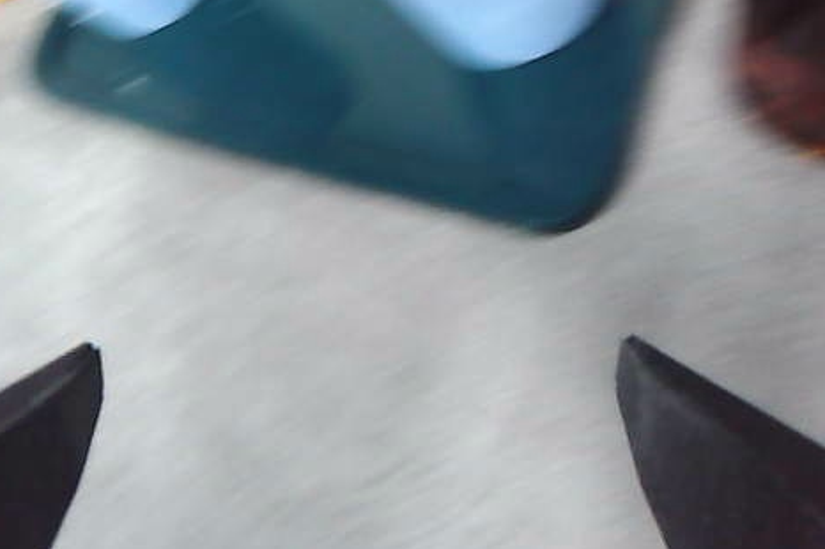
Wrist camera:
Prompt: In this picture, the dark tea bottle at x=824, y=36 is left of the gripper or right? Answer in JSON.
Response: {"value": "right"}

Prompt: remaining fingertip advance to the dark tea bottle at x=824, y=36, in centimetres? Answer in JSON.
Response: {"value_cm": 7.1}

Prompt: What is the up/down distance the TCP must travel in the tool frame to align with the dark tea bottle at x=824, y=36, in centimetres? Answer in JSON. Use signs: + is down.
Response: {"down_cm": -3.7}

